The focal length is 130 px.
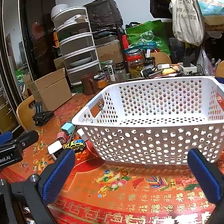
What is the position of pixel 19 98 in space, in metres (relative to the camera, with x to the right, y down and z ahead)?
(-0.811, -0.106, 0.946)

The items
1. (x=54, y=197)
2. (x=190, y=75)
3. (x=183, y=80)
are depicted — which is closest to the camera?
(x=54, y=197)

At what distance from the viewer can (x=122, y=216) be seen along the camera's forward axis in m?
0.181

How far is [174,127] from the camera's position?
0.544 ft

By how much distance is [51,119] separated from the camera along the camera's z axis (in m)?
0.644

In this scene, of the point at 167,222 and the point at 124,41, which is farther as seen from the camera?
the point at 124,41

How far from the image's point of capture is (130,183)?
24.2 cm

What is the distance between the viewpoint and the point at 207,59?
2.448 feet

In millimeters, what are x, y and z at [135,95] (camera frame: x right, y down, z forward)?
(71, -50, 395)

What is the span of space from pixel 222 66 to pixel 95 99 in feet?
2.588

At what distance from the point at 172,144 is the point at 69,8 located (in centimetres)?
93.6

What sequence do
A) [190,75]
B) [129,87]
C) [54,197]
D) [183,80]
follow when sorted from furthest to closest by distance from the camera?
[190,75], [129,87], [183,80], [54,197]

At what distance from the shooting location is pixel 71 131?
0.464 m

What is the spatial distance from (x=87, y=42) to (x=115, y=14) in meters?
0.624

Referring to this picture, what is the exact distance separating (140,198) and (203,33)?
3.370 feet

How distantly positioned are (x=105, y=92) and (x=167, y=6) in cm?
105.7

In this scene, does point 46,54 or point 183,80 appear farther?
point 46,54

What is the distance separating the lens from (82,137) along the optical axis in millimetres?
396

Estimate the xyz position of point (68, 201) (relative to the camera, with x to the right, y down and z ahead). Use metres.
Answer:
(-0.104, 0.196, 0.233)

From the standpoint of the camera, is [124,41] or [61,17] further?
[124,41]

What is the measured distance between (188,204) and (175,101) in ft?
0.917

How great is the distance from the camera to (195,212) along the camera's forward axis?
13.8 centimetres

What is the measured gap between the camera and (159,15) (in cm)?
84.6
